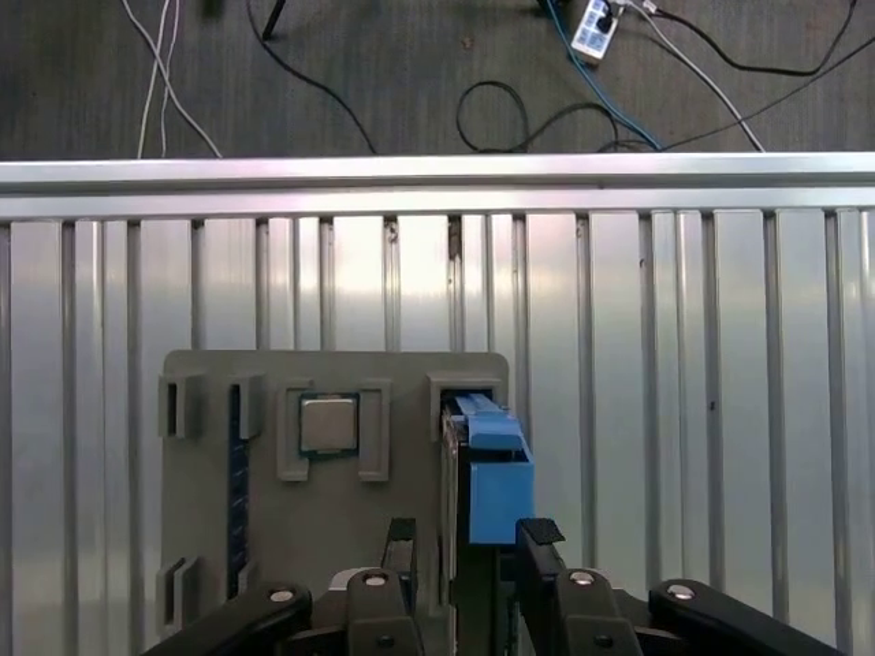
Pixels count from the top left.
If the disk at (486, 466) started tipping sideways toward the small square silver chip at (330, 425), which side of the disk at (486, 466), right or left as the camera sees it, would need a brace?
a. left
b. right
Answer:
a. left
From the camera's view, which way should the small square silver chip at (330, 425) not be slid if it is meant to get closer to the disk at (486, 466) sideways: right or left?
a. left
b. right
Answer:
a. left
